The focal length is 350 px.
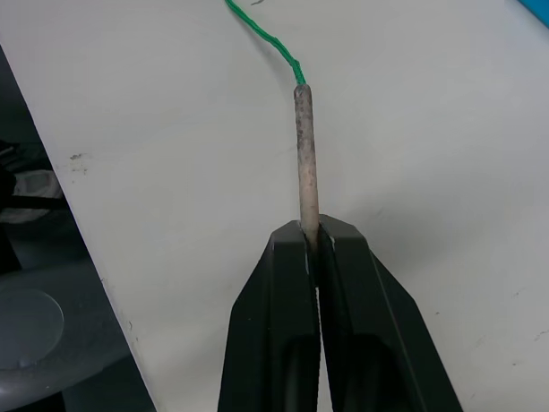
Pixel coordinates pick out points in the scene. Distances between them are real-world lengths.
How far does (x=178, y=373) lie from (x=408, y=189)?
10.4cm

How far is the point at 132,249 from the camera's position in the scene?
0.416 feet

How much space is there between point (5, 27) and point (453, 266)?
0.207m

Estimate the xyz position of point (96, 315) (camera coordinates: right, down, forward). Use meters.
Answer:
(-0.127, 0.078, 0.249)

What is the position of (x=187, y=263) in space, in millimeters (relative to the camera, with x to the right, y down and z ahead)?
(-31, 20, 125)

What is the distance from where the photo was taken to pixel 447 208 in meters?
0.129

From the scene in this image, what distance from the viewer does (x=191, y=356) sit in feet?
0.386

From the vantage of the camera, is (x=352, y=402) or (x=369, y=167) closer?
(x=352, y=402)

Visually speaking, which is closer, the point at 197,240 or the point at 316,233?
the point at 316,233

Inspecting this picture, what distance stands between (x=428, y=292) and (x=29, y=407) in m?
0.289

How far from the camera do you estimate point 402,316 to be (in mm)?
63

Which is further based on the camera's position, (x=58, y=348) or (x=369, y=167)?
(x=58, y=348)

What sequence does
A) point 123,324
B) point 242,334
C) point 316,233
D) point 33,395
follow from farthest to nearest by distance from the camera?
point 33,395, point 123,324, point 316,233, point 242,334

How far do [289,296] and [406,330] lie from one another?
0.070 ft

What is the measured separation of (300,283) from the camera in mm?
67

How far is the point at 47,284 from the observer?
0.845 ft

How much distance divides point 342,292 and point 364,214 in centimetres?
6.7

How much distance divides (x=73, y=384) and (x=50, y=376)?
0.020m

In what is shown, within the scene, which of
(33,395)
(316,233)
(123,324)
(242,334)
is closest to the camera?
(242,334)

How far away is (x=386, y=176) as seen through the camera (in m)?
0.131

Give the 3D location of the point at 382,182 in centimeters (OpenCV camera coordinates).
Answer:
(4.0, -0.9, 13.0)

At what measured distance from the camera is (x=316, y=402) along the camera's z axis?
0.209ft

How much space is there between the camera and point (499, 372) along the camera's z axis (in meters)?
0.115
